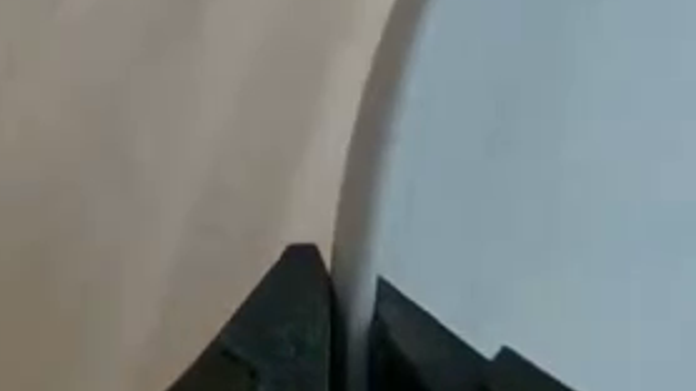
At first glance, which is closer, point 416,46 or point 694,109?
point 416,46

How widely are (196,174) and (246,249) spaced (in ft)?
0.134

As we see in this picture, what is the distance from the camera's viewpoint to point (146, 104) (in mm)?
340

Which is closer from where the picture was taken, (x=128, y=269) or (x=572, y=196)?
(x=572, y=196)

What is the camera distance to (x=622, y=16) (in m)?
0.131

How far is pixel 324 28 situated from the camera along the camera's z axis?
41.3 cm

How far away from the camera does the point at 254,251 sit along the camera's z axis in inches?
14.42

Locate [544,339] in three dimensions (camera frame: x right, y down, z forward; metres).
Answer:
(0.031, 0.023, 0.139)

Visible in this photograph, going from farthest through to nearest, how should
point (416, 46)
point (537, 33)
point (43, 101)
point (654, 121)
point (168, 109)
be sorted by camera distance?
point (168, 109) > point (43, 101) > point (654, 121) > point (537, 33) > point (416, 46)

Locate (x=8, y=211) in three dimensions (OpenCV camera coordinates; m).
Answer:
(-0.128, 0.006, 0.296)

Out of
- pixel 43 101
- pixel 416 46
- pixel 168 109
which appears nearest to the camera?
pixel 416 46

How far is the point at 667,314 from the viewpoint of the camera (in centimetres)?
15.6

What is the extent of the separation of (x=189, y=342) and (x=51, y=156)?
0.313ft

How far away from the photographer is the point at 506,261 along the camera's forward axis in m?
0.130

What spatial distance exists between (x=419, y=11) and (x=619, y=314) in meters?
0.080

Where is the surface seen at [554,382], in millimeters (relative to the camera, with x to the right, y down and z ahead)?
(17, 16, 73)

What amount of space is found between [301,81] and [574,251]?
27.4cm

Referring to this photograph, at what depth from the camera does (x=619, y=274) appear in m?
0.148

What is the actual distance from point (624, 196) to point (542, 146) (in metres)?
0.024

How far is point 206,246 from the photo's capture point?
0.351 m

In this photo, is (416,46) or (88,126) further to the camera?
(88,126)

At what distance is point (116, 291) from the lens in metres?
0.321

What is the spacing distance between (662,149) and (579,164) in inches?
0.77
